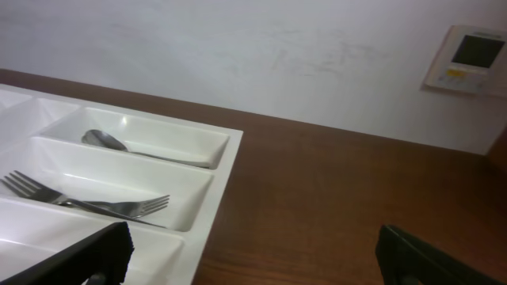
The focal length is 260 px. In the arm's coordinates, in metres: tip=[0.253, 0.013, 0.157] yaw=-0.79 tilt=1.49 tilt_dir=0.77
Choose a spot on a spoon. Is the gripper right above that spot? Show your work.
Spoon: at (97, 138)
Where the gripper would land: below the image
Offset right in the image ≈ -0.223 m
Offset up in the image ≈ 0.287 m
Image right, in the arm's axes = (cos(yaw), sin(yaw)) = (cos(-0.79), sin(-0.79)) = (0.704, -0.710)
Image up, in the arm's axes = (-sin(yaw), cos(yaw)) = (0.710, 0.704)
Move = offset right * image right + offset up * image up = -0.223 * (0.704, -0.710) + 0.287 * (0.710, 0.704) = (0.047, 0.360) m
Target = tip + move = (0.253, 0.013) + (0.047, 0.360) = (0.300, 0.373) m
Distance to move = sqrt(0.047^2 + 0.360^2) = 0.363 m
Lined up (within 0.02 m)? 0.363 >= 0.02, so no
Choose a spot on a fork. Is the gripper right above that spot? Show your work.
Fork: at (34, 191)
Where the gripper would land: below the image
Offset right in the image ≈ -0.233 m
Offset up in the image ≈ 0.164 m
Image right, in the arm's axes = (cos(yaw), sin(yaw)) = (cos(-0.79), sin(-0.79)) = (0.704, -0.710)
Image up, in the arm's axes = (-sin(yaw), cos(yaw)) = (0.710, 0.704)
Move = offset right * image right + offset up * image up = -0.233 * (0.704, -0.710) + 0.164 * (0.710, 0.704) = (-0.048, 0.281) m
Target = tip + move = (0.253, 0.013) + (-0.048, 0.281) = (0.205, 0.294) m
Distance to move = sqrt((-0.048)^2 + 0.281^2) = 0.285 m
Lined up (within 0.02 m)? 0.285 >= 0.02, so no
